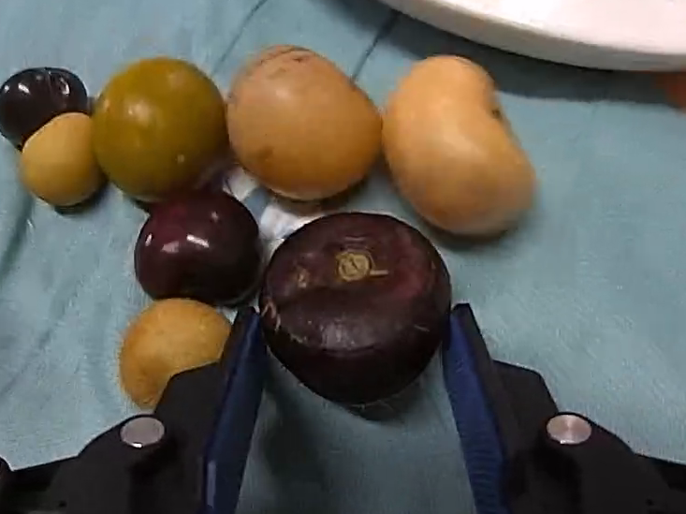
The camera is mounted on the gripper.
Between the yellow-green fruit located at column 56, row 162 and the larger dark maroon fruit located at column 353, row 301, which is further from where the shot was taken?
the yellow-green fruit
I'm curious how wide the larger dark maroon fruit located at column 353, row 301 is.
about 39 mm
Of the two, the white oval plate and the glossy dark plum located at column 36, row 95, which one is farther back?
the white oval plate
